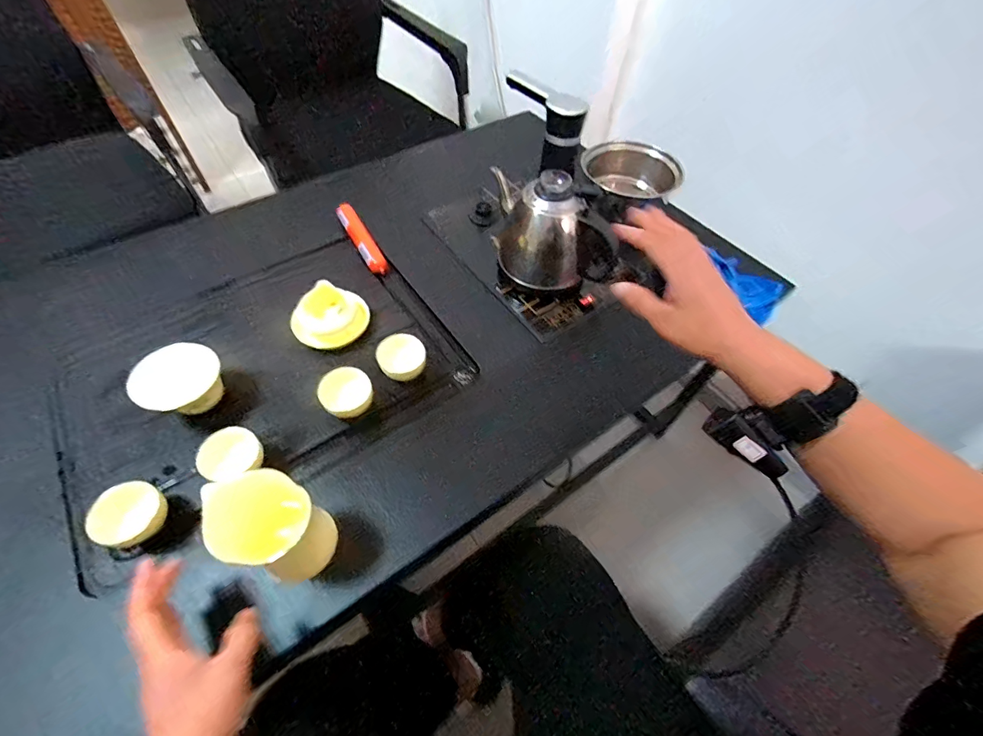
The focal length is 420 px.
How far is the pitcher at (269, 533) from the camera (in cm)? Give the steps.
Endpoints: (201, 530), (338, 530)
Physical span ~ 12.9 cm
Span in the image = 338 - 201 = 137 px
Depth = focal length * physical span / span in the image = 420 * 12.9 / 137 = 39.5 cm
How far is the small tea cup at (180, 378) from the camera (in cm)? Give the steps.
Endpoints: (125, 386), (223, 386)
Physical span ~ 11.9 cm
Span in the image = 223 - 125 = 98 px
Depth = focal length * physical span / span in the image = 420 * 11.9 / 98 = 51.0 cm
